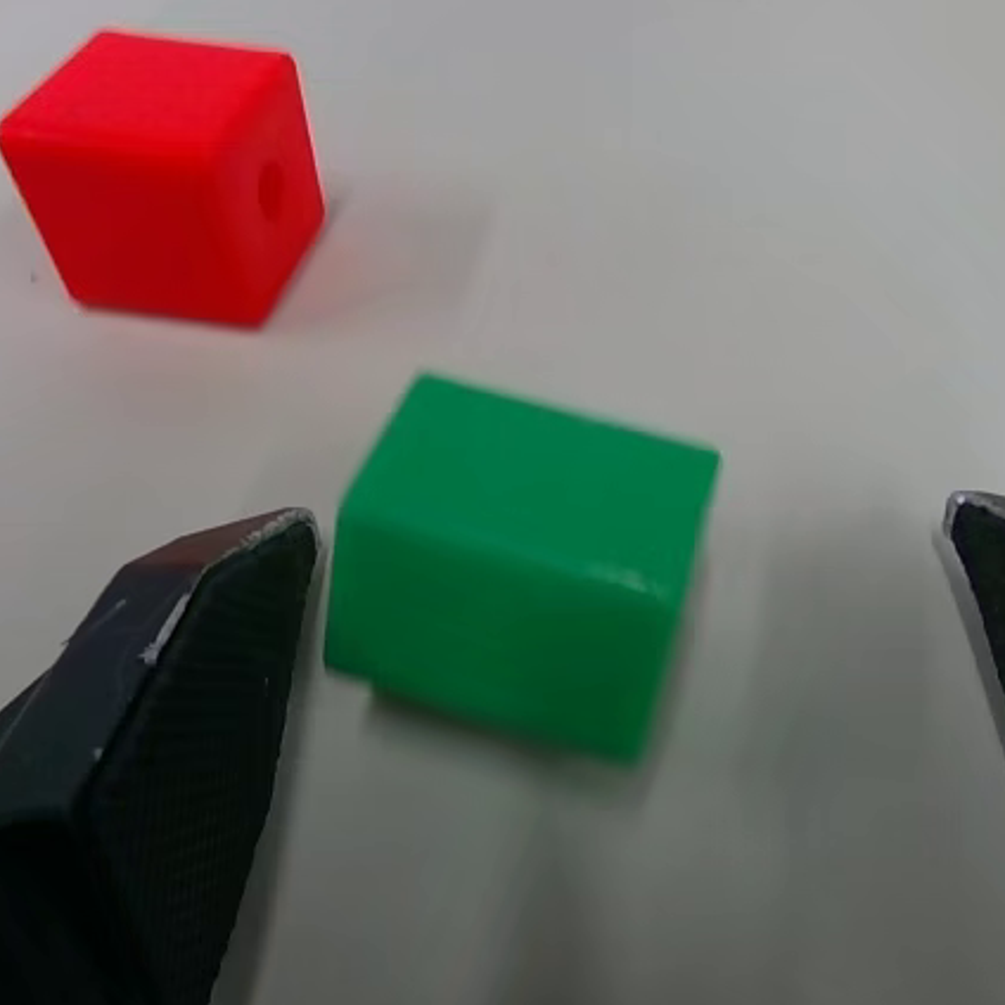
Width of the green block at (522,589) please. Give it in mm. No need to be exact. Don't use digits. Thirty-two millimetres.
